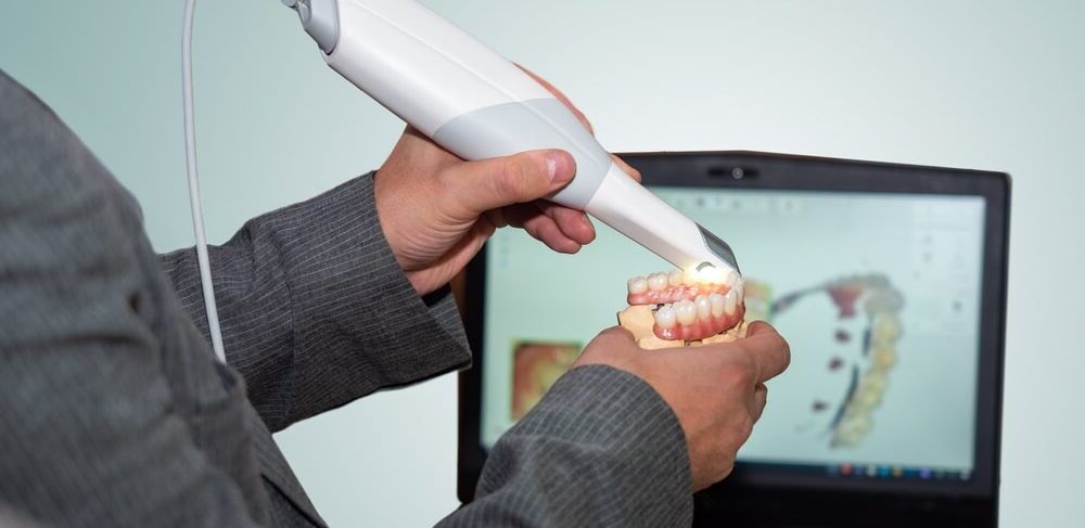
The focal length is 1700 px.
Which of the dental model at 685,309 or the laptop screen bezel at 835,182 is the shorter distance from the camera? The dental model.
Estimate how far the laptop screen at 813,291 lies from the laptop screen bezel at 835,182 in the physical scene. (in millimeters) 78 mm.
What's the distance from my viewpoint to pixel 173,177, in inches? 50.5 in.
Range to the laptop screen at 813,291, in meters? 1.187 m.
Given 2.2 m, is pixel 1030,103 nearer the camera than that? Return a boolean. True
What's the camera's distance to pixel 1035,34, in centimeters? 116.7 cm.
